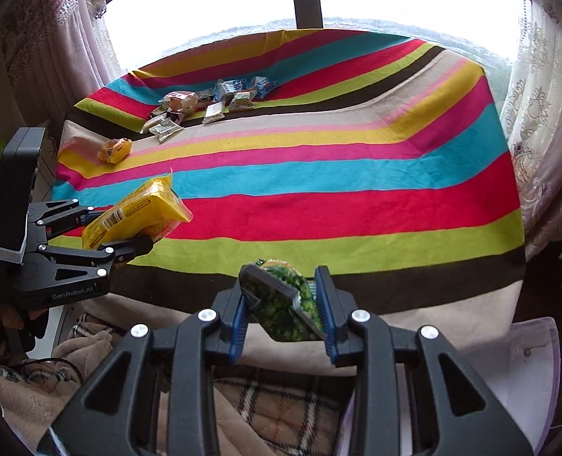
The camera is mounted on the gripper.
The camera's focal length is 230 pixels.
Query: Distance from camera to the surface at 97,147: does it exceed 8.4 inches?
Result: yes
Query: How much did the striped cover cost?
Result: Can't tell from the photo.
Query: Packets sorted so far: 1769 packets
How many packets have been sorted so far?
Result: 1769 packets
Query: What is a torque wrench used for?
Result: It is used to tighten a bolt or nut to a set torque.
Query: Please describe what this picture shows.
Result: Black gripper fingers hold a green packet in front of a bed with a colourful striped cover and scattered small packages, while another robot gripper on the left holds a yellow packet.
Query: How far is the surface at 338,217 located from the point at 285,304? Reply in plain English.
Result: Roughly 6.8 inches in a straight line.
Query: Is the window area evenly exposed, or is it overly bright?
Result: The window area is overly bright and looks washed out.
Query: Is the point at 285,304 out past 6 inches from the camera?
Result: no
